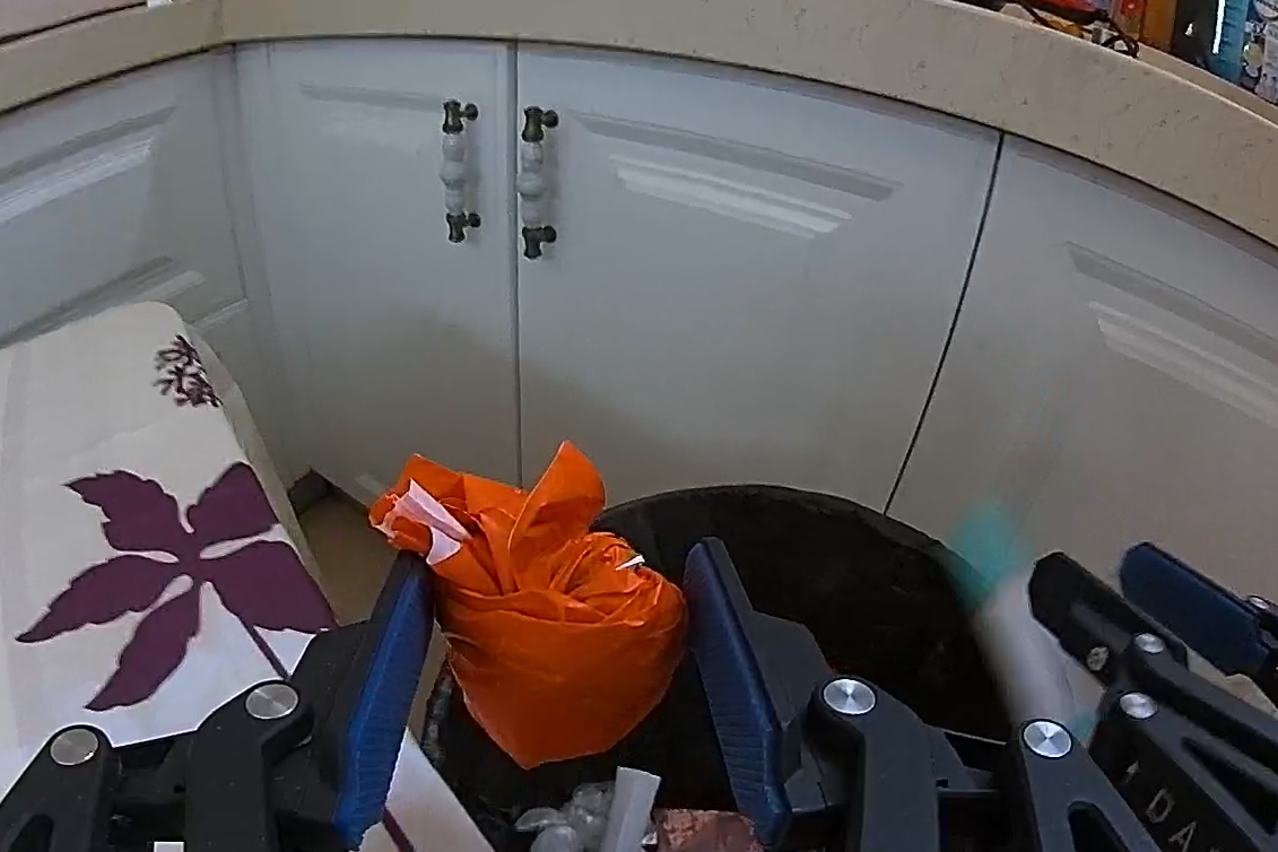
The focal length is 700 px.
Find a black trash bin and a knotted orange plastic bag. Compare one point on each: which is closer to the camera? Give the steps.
Black trash bin: pixel (866, 575), depth ≈ 32.8 cm
Knotted orange plastic bag: pixel (549, 632), depth ≈ 9.9 cm
Compare the depths: 9.9 < 32.8
Answer: knotted orange plastic bag
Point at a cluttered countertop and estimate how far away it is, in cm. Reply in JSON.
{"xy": [775, 10], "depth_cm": 32.5}
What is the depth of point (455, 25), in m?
0.457
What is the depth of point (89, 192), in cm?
57.0
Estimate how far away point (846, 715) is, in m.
0.071
